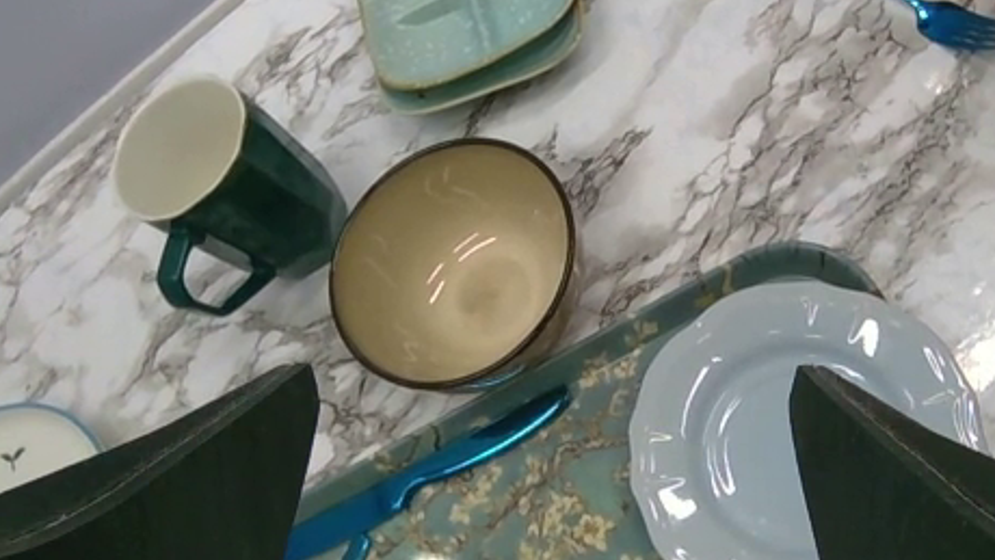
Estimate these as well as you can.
[request] With the gripper at the image centre, which of its sides is less likely to bump the dark green mug, right or left?
[reply] right
[request] Which side of the frame should the arm head for if it wants to avoid the dark green mug: right or left?
[reply] right
